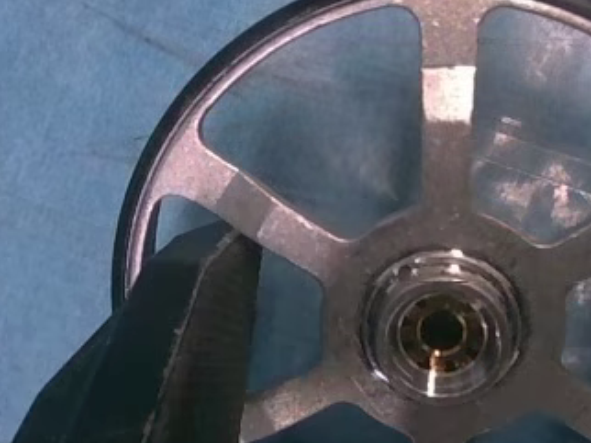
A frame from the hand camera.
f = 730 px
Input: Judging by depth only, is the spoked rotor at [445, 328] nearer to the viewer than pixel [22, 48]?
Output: yes
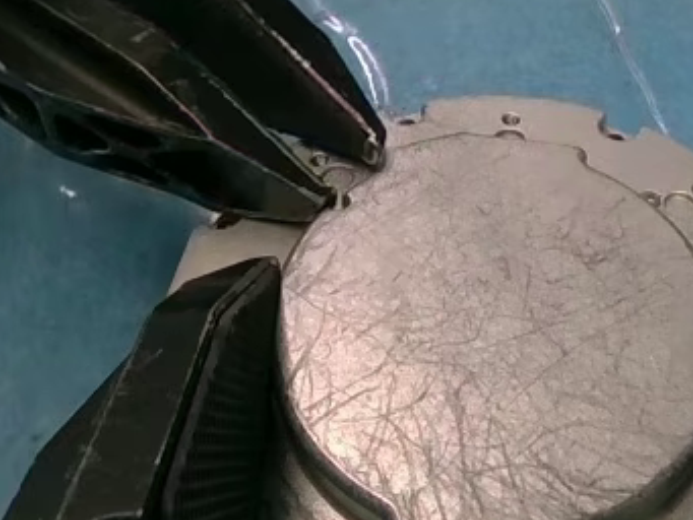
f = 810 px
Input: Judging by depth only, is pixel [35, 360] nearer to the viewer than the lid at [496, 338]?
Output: no
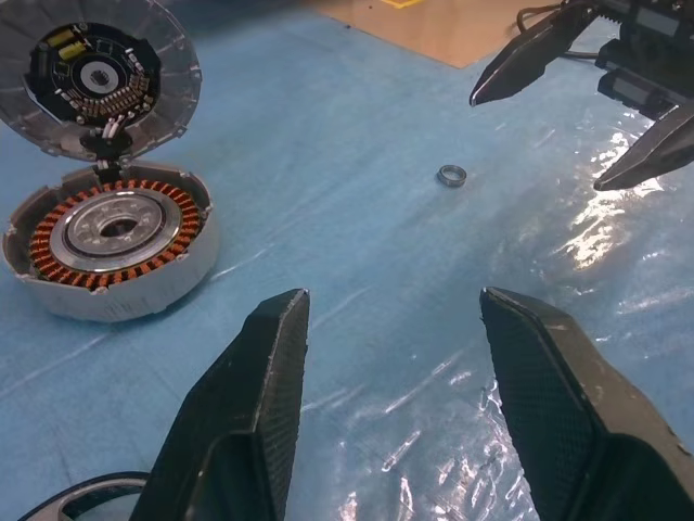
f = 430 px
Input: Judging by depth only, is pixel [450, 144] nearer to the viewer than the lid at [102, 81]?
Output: no
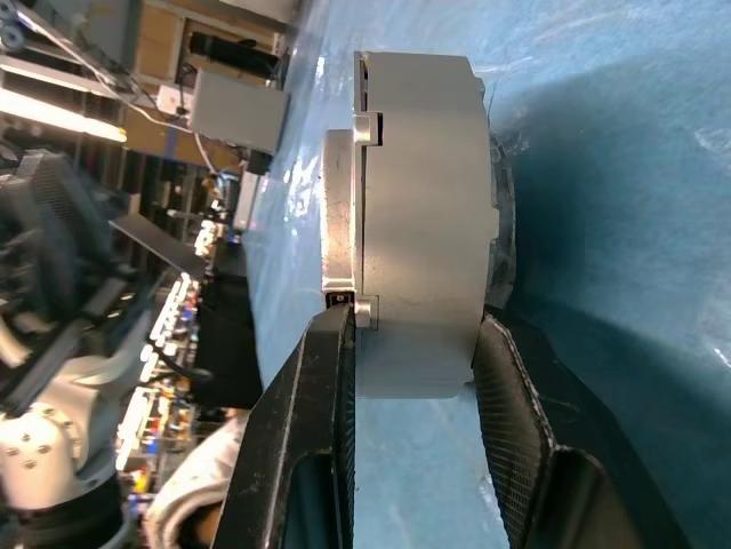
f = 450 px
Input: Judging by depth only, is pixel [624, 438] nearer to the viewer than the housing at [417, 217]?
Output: yes
